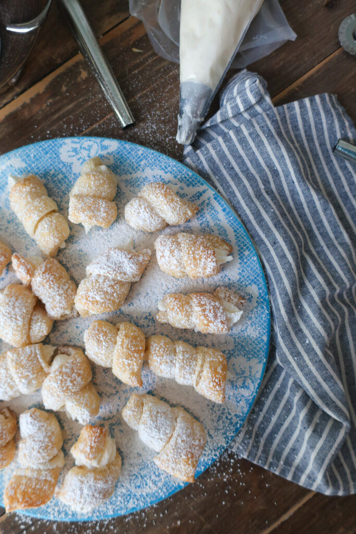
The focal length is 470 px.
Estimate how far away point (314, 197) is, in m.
0.39
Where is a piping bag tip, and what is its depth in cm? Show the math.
Pixel: (192, 110)
Edge pixels: (183, 144), (198, 83)
Span in the image = sqrt((198 - 183)^2 + (144 - 83)^2) = 63 px
Actual span: about 5.2 cm
Distance from the camera = focal length * actual span / span in the image = 470 * 5.2 / 63 = 38.8 cm
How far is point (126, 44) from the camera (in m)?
0.41
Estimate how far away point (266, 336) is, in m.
0.39
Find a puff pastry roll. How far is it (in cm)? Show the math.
Pixel: (36, 461)
Edge pixels: (24, 509), (46, 412)
Span in the image = sqrt((46 - 24)^2 + (509 - 412)^2) = 99 px
Actual span: about 7.7 cm
Distance from the camera = focal length * actual span / span in the image = 470 * 7.7 / 99 = 36.6 cm
